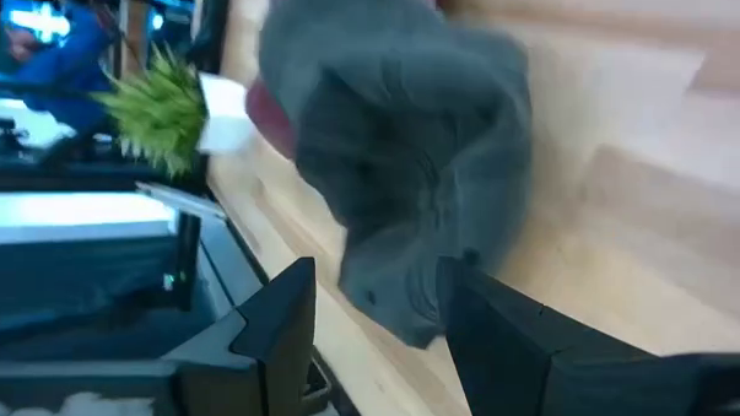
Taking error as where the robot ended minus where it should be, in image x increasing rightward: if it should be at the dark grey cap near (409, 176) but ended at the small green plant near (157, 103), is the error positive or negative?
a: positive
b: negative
b

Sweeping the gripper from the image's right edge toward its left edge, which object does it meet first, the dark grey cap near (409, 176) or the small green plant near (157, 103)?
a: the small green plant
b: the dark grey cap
b

